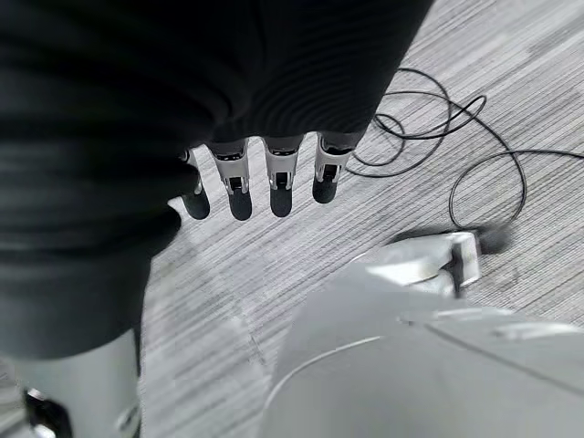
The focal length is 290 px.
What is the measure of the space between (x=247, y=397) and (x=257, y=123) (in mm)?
696

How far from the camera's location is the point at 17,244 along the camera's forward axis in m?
0.05

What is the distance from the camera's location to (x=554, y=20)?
564 mm

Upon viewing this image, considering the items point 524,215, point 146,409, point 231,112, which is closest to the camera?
point 231,112

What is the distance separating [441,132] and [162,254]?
72.2 centimetres

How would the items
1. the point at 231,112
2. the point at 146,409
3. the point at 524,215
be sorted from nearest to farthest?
the point at 231,112 < the point at 524,215 < the point at 146,409

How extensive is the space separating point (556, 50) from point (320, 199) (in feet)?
2.40

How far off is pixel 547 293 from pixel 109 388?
0.69m

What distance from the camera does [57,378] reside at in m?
0.06

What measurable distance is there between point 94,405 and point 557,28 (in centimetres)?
90.5

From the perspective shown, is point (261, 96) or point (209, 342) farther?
point (209, 342)

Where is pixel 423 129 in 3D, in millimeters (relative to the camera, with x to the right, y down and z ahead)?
(309, -222, 612)

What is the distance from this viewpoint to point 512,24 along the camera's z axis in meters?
0.59

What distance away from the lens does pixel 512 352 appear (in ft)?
0.64

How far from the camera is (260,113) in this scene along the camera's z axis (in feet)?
0.24

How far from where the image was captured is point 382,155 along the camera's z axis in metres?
0.63

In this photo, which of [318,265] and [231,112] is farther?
[318,265]

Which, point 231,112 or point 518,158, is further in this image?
point 518,158

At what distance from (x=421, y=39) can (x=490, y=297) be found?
563 mm

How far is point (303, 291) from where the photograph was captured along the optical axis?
64.1cm

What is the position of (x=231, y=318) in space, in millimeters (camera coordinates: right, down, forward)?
(-111, 203, 683)

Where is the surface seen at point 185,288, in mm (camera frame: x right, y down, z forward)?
(-236, 141, 733)

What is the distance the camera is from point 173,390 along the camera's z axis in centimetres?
70.4
